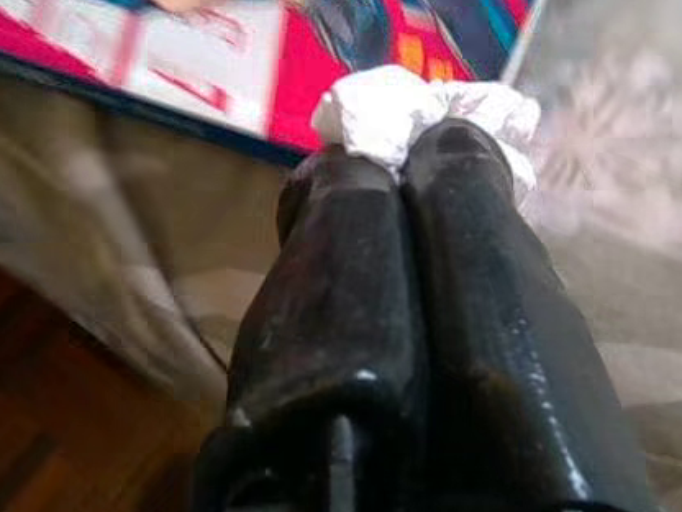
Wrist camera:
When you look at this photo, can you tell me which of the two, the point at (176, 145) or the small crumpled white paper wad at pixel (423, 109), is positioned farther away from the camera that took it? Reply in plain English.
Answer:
The point at (176, 145) sits farther back.
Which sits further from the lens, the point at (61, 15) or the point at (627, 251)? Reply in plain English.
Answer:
The point at (61, 15), I'd say.
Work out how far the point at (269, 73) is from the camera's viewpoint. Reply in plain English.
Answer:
Roughly 164mm.
